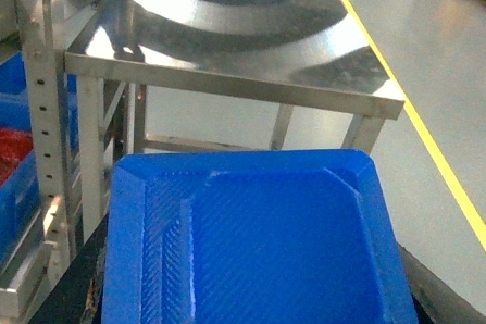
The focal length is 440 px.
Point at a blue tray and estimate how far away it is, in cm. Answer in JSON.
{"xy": [266, 265], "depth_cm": 6.4}
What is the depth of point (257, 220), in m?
0.07
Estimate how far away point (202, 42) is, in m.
0.79
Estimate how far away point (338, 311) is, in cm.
6.2
